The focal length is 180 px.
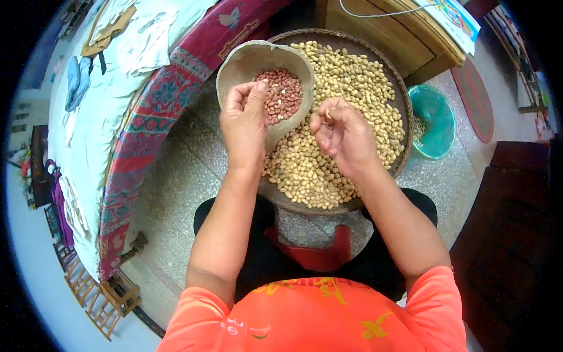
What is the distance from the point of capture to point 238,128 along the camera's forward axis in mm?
235

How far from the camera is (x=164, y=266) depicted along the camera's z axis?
871 mm

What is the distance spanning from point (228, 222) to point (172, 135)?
2.531ft

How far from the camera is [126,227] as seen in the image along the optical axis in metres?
0.534

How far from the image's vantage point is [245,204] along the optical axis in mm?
267

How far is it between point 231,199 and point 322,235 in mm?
601

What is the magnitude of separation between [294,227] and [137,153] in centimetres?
66.5

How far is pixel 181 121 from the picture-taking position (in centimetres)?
78.2

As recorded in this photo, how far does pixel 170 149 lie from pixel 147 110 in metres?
0.516

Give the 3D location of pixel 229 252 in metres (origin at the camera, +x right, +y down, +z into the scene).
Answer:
(-0.083, 0.120, 0.260)

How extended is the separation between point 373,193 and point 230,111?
9.27 inches

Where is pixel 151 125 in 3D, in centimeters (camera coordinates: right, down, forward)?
(-35.7, -14.0, 39.5)

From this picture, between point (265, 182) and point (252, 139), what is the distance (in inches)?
9.29

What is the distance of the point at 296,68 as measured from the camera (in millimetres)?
377

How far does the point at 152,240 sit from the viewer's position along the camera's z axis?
2.788ft

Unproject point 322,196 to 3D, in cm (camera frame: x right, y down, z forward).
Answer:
(10.0, 4.9, 43.5)

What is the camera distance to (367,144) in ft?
0.716

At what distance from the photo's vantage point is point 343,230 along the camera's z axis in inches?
27.56
